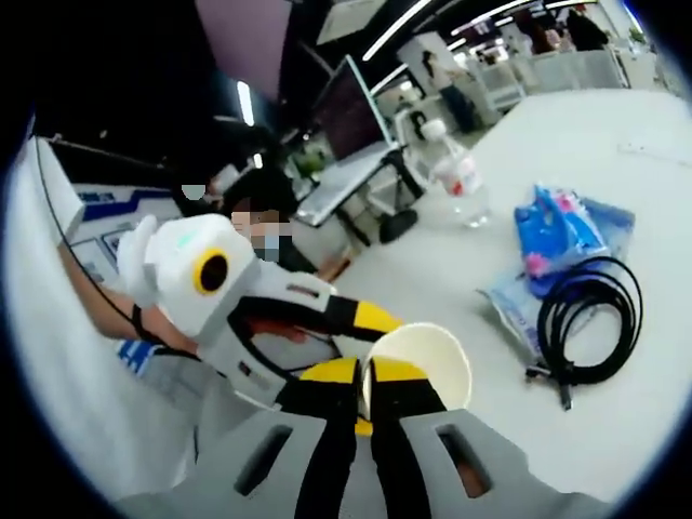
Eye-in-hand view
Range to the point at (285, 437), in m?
0.049 m, roughly.
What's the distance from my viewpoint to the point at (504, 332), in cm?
Roughly 18.5 cm.
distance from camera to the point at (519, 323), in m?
0.163 m or so.
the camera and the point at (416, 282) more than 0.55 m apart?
No.
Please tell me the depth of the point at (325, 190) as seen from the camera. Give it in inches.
Approximately 22.1 in.
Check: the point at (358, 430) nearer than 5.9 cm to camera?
No.
